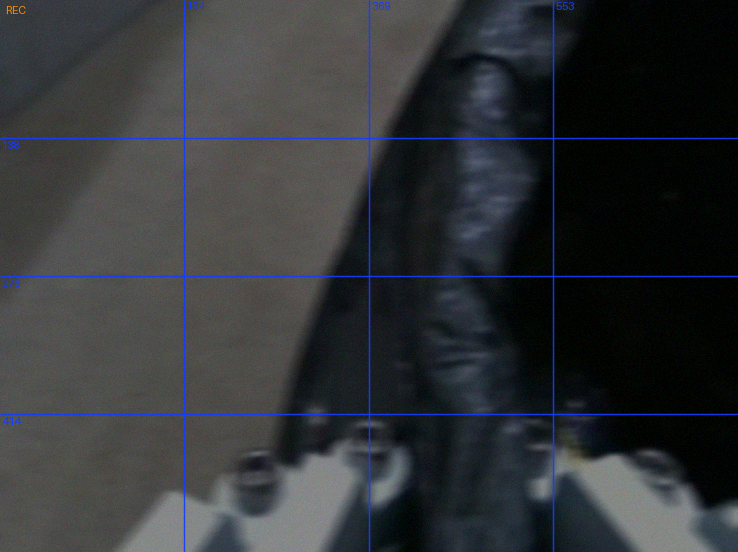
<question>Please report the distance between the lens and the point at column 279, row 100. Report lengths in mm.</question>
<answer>626 millimetres</answer>
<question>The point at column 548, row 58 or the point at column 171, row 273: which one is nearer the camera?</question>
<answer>the point at column 548, row 58</answer>
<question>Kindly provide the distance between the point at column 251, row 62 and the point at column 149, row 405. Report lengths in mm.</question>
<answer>334 millimetres</answer>
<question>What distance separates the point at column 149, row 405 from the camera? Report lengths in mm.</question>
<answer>447 millimetres</answer>
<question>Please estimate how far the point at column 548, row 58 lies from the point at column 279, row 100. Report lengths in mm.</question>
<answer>532 millimetres</answer>
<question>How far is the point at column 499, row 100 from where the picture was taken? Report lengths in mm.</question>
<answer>118 millimetres</answer>
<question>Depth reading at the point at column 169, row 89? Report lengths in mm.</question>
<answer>611 millimetres</answer>
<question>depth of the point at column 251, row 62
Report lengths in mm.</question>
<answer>650 millimetres</answer>
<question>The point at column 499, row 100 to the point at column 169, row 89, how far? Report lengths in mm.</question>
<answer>563 millimetres</answer>
